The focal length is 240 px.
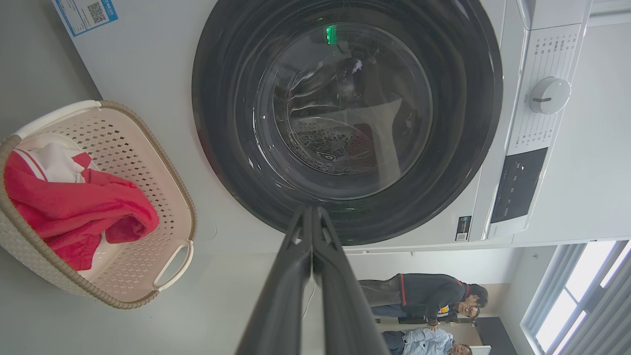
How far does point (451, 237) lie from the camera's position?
426 mm

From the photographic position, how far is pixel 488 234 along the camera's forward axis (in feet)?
1.375

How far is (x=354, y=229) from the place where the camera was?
410 mm
